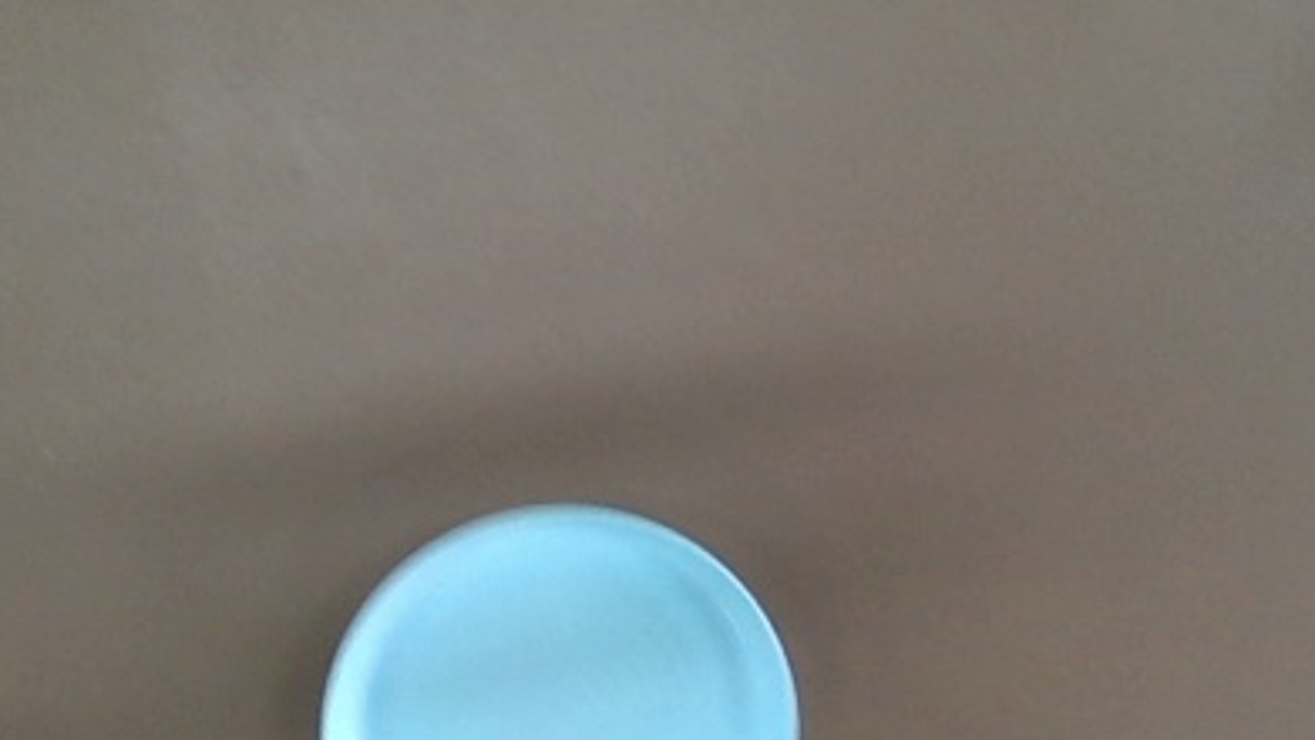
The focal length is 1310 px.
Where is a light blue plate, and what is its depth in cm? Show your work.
Position in the image: (559, 697)
Opposite edges: (324, 734), (795, 734)
Span in the image = 795 - 324 = 471 px
Physical span: about 18.4 cm
Distance from the camera = focal length * physical span / span in the image = 1310 * 18.4 / 471 = 51.2 cm
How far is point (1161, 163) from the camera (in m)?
0.510
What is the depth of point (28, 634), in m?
0.494
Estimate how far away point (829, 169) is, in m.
0.496
